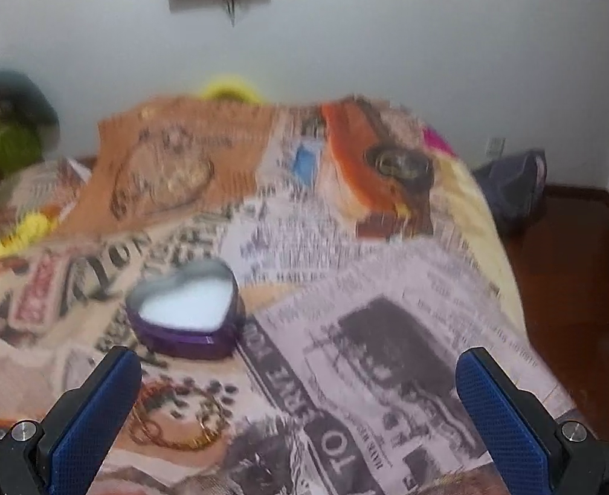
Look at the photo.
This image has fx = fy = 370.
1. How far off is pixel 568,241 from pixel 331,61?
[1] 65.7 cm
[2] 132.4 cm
2
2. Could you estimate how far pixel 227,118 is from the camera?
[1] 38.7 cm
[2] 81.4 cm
2
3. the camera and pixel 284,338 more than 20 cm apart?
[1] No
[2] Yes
2
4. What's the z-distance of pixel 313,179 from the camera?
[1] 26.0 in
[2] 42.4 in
1
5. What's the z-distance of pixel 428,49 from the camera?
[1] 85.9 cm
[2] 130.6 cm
2
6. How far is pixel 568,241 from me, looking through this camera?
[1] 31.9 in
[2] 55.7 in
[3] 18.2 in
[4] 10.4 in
2
